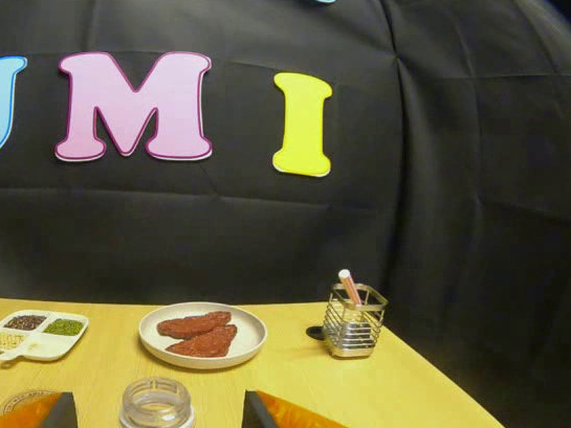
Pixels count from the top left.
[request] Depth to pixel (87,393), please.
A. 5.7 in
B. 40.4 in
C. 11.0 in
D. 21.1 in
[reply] C
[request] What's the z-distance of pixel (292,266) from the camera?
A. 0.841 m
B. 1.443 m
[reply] A
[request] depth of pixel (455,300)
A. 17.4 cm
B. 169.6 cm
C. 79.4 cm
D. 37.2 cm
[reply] C
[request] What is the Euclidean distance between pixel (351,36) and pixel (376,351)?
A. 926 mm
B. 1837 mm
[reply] A
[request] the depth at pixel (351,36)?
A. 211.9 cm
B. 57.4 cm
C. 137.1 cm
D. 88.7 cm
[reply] D
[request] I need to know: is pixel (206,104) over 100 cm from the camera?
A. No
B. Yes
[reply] A
